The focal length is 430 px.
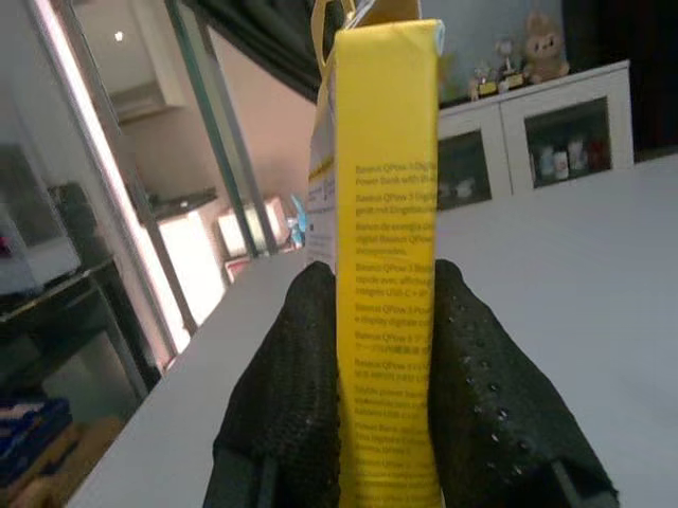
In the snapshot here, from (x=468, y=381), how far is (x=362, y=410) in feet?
0.07

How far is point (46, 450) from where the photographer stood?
93.6 cm

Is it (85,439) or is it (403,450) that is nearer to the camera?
(403,450)

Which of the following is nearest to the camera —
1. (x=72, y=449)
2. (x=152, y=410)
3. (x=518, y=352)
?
(x=518, y=352)

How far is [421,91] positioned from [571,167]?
133.9 centimetres

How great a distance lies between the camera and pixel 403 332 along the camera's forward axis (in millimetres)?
70

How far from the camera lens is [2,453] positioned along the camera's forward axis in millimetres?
854

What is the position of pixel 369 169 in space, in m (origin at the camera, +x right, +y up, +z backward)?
(0.004, 0.014, -0.072)

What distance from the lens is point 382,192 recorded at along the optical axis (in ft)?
0.23

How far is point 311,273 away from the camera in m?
0.09

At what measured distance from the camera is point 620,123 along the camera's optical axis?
115.8 centimetres

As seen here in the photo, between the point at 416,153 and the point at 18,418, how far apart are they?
3.803 feet

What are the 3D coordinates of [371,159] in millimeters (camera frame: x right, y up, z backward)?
(5, 15, -72)

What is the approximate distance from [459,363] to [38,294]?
1286 mm

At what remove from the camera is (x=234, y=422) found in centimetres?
6.1

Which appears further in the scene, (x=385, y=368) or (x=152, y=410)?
(x=152, y=410)

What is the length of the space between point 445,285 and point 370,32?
4.5 cm

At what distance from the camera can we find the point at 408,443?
0.233 ft

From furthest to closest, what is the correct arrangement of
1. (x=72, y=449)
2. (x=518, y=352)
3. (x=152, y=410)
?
(x=72, y=449)
(x=152, y=410)
(x=518, y=352)

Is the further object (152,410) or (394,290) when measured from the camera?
(152,410)

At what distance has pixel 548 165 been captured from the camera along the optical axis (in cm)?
122.7

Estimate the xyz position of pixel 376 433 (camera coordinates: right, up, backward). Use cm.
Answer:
(0.5, -3.0, -7.2)

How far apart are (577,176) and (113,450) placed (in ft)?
4.21
